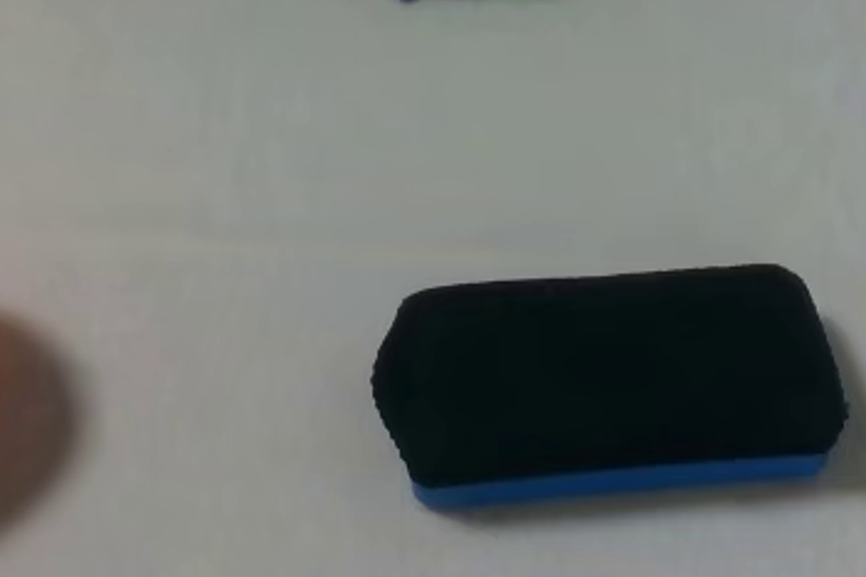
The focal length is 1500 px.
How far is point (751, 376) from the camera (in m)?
0.394
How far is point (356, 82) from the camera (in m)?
0.487
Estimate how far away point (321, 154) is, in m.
0.468
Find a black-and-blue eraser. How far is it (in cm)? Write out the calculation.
Position in the image: (613, 385)
Edge pixels: (375, 405), (837, 363)
Span in the image = √((837 - 375)² + (405 - 363)²) = 464 px
Actual span ≈ 12.2 cm
Distance from the camera = focal length · actual span / span in the image = 1500 · 12.2 / 464 = 39.4 cm
